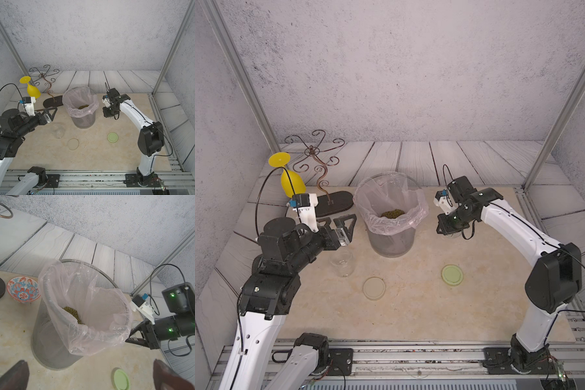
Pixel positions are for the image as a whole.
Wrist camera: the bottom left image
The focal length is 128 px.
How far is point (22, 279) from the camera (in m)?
0.525
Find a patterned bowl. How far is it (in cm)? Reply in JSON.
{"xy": [23, 292], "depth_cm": 52.4}
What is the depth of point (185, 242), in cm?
74.2
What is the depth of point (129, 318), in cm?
31.8
